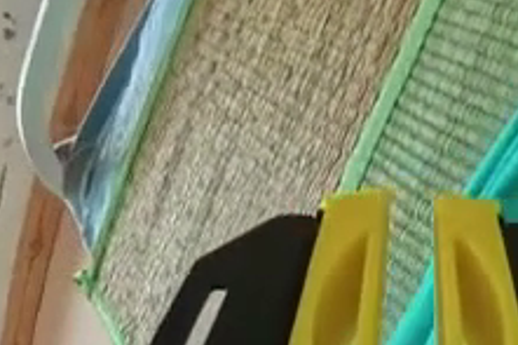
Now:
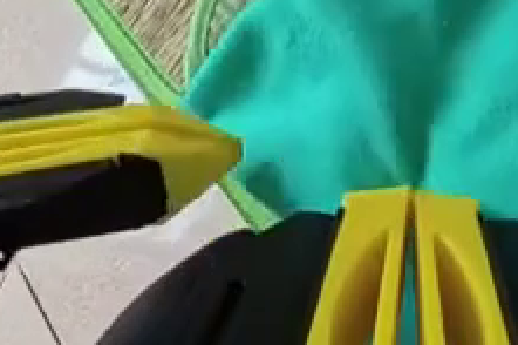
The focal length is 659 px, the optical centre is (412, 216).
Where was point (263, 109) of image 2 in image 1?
out of view
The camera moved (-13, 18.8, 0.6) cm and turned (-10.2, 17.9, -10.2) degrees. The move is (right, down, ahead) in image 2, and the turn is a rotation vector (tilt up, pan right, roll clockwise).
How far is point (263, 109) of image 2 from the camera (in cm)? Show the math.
Same point in image 1: out of view, so can't triangulate
Depth by eye ≈ 29.2 cm
